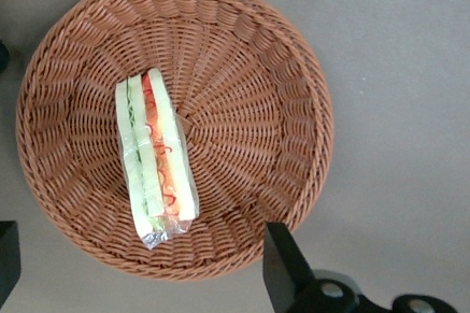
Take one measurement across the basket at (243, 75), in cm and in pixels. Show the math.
Physical size ~ 28.9 cm
Edges: (66, 235), (283, 17)
Size in the image = sqrt((283 - 66)**2 + (235 - 17)**2) = 308 px
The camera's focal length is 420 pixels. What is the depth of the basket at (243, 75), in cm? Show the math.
Distance from the camera = focal length * physical size / size in the image = 420 * 28.9 / 308 = 39.4 cm
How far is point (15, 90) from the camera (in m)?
0.441
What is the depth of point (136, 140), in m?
0.366
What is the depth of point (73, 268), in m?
0.477
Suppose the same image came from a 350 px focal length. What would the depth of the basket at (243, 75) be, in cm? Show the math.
Distance from the camera = focal length * physical size / size in the image = 350 * 28.9 / 308 = 32.8 cm
